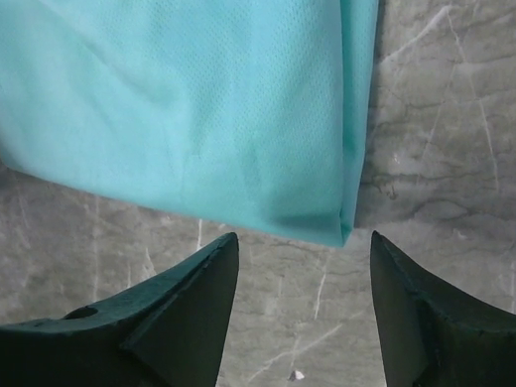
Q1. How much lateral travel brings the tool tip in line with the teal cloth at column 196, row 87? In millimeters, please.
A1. left 41 mm

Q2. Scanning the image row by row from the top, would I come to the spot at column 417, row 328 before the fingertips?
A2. no

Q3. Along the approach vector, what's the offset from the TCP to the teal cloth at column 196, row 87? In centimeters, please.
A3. 4.5 cm

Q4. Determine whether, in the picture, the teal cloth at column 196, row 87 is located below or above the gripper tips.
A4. above

